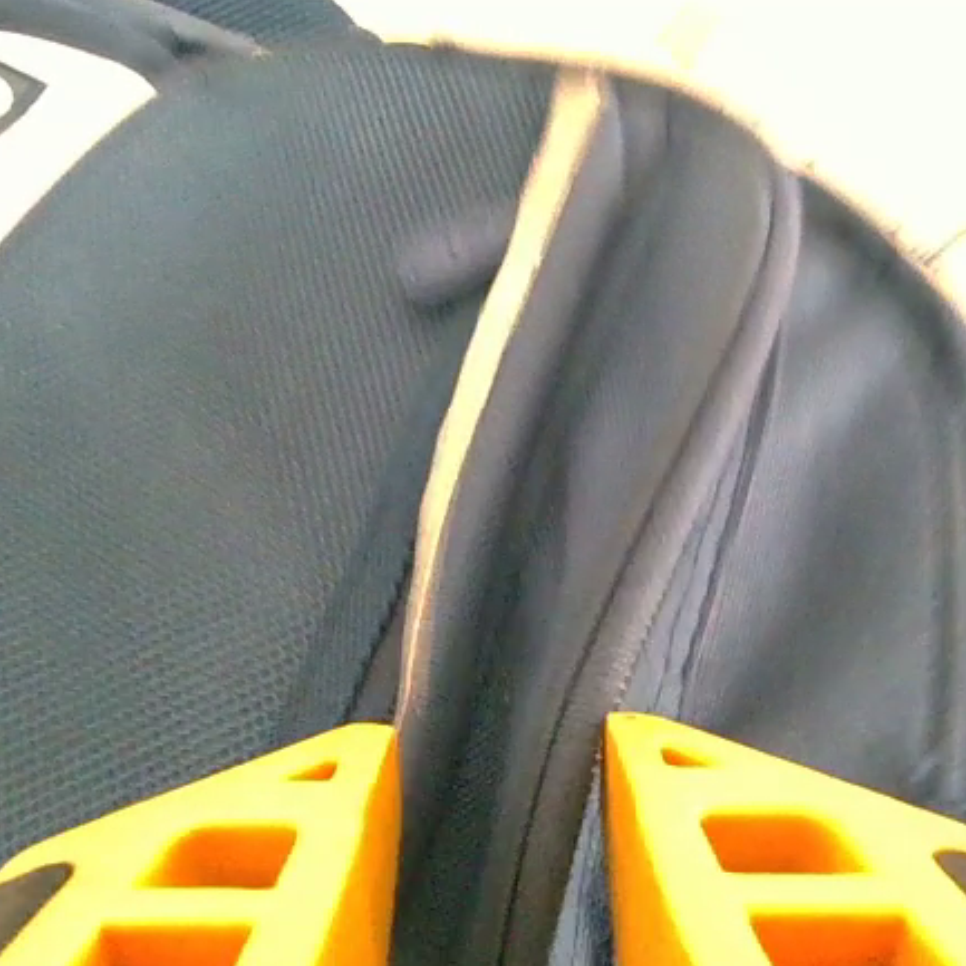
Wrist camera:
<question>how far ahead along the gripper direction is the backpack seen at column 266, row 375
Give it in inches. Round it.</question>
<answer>3</answer>
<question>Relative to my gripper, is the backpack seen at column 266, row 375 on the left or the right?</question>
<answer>left</answer>
